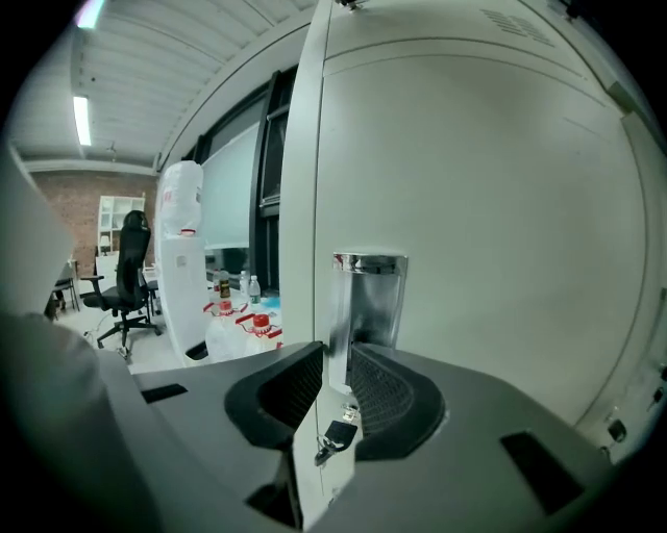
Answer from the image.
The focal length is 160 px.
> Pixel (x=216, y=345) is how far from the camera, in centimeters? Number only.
60
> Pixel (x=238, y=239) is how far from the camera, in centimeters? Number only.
134
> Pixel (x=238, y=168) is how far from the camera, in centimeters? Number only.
127
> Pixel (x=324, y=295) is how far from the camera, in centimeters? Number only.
10
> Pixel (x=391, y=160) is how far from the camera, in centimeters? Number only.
7
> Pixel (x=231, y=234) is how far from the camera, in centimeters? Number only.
137
